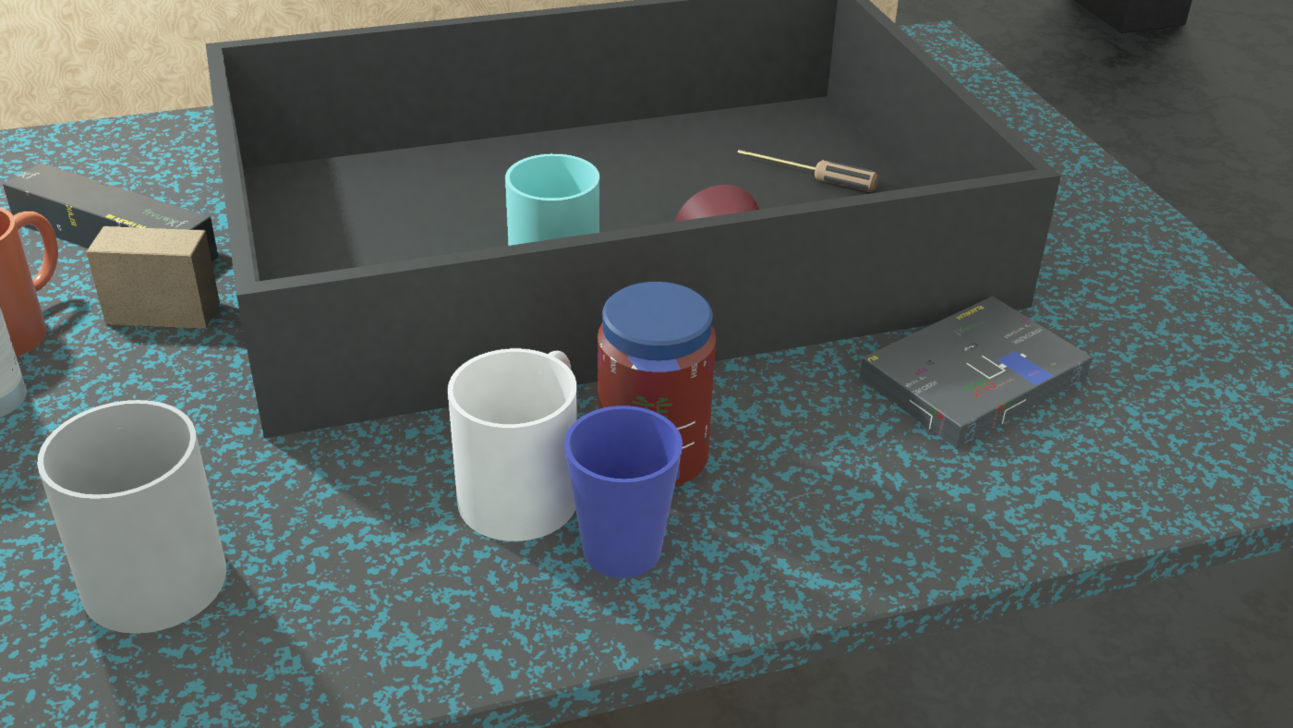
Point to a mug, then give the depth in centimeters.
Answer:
(139, 532), 77.1 centimeters

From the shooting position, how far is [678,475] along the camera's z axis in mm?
914

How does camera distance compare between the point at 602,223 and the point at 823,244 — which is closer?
the point at 823,244

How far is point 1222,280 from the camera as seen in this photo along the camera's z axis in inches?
44.98

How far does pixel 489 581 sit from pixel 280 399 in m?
0.209

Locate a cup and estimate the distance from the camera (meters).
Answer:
[622,505], 0.811 meters

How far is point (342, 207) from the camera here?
1.203 m

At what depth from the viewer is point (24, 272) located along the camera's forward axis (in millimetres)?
1012

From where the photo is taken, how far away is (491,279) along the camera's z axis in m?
0.937

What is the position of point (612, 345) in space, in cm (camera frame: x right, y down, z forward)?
(-2.1, -1.2, 86.6)

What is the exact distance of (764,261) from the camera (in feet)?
3.273

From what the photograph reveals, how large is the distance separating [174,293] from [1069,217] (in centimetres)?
75.5

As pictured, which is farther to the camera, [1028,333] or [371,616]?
[1028,333]

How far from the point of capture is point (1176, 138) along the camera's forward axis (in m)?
3.007

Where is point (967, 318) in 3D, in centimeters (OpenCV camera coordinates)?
(24.5, -3.5, 105.5)

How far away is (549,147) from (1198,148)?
212.3 centimetres

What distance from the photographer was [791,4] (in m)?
1.321

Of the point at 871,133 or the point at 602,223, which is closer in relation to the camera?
the point at 602,223

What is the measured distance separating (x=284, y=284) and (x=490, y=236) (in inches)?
11.64
